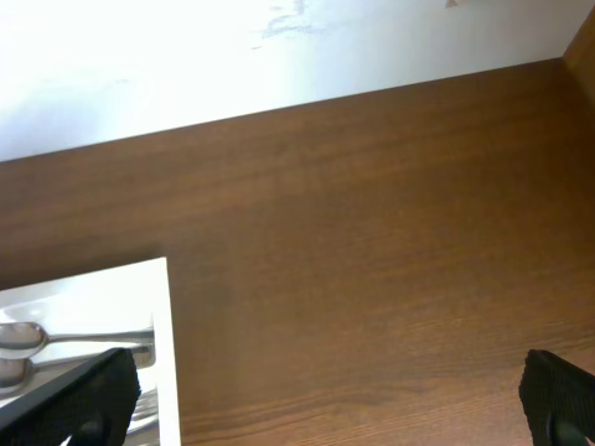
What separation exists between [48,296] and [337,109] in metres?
0.43

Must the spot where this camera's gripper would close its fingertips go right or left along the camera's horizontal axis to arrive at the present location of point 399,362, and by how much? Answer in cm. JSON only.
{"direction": "right", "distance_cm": 10.7}

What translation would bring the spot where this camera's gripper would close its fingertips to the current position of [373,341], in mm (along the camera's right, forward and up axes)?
(80, 354, -99)

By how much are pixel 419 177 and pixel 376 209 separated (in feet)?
0.26

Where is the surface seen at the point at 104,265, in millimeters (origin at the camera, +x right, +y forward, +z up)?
(-237, 514, -53)

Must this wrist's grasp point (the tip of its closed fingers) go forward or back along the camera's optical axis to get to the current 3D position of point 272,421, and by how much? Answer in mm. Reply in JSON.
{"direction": "forward", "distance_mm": 328}

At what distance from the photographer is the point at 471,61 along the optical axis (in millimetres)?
586

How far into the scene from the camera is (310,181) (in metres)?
0.54

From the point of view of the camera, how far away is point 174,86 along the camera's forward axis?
1.735ft

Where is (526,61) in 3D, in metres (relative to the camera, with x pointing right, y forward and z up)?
(0.361, 0.605, 0.255)

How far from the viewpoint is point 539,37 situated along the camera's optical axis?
0.57 metres

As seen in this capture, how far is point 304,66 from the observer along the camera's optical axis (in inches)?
21.13

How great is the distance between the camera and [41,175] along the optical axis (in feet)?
1.90

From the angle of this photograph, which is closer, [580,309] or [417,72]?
[580,309]

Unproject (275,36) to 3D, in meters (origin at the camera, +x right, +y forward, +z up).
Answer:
(-0.025, 0.487, 0.226)

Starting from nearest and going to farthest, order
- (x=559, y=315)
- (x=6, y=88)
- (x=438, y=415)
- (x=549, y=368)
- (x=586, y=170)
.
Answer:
(x=549, y=368) → (x=438, y=415) → (x=559, y=315) → (x=6, y=88) → (x=586, y=170)

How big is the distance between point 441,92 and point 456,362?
0.39m

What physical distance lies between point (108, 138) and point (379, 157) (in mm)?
388

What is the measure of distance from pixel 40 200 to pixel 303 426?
1.481 ft

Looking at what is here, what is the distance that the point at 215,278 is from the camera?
0.50 metres

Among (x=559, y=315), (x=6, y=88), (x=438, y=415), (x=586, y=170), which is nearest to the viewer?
(x=438, y=415)

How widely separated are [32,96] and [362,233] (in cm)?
43.4

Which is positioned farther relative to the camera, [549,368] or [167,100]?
[167,100]

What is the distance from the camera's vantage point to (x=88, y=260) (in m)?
0.52

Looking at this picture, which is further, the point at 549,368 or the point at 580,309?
the point at 580,309

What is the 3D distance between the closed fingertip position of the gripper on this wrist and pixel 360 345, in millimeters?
375

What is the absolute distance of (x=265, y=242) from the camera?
0.51 metres
